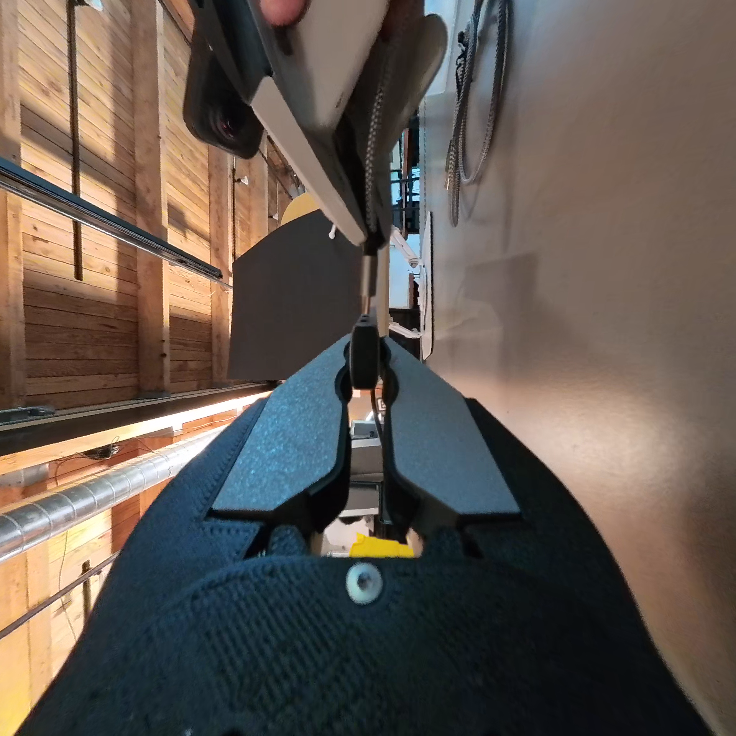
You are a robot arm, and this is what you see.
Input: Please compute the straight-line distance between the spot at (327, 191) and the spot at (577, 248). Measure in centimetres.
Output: The distance is about 8.4 cm.
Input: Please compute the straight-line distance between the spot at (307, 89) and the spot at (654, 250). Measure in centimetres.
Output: The distance is about 11.9 cm.
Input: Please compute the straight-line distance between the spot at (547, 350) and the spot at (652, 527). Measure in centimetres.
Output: The distance is about 5.9 cm.
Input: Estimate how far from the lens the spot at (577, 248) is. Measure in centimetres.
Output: 8.9 cm.
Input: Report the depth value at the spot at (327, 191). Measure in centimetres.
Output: It's about 11.2 cm away.
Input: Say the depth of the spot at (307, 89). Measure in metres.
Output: Estimated at 0.110 m.
